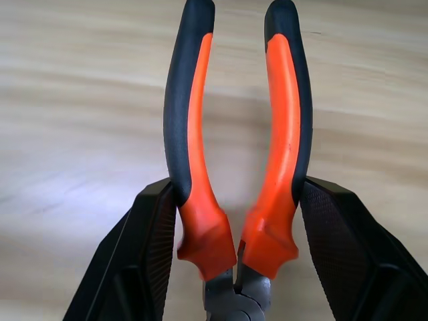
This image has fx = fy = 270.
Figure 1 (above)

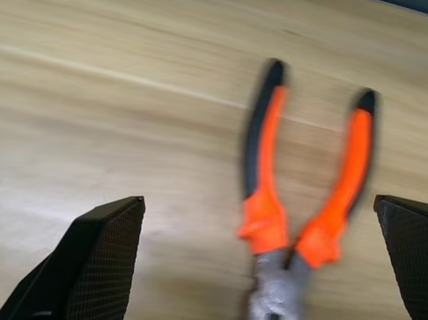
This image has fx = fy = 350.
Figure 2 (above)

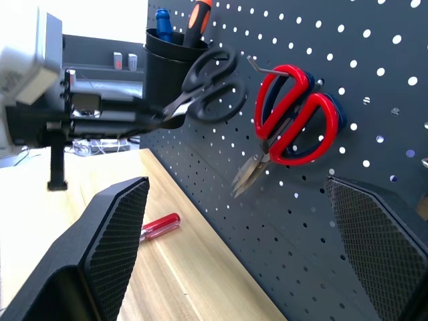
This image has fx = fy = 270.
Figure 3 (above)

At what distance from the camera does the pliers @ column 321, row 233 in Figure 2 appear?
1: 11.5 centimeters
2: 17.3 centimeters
2
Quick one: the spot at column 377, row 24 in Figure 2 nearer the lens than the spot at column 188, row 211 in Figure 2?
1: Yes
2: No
2
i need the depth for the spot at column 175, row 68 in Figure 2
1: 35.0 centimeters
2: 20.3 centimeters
2
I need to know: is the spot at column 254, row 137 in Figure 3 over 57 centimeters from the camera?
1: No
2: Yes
1
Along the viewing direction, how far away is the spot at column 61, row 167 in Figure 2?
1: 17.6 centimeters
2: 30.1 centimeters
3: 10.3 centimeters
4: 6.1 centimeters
1
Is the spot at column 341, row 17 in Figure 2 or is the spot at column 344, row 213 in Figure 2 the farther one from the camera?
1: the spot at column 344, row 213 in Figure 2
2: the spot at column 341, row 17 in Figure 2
2
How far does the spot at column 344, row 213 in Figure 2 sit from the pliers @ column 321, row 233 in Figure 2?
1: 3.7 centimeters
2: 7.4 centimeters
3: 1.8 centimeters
3
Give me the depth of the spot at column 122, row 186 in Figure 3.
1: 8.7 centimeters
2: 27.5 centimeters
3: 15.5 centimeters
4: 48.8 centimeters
1
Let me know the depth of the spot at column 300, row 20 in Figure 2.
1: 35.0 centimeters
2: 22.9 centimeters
2
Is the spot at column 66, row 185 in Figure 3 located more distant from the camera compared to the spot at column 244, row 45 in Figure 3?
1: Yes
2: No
2
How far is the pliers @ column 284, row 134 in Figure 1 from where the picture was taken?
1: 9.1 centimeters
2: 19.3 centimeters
1
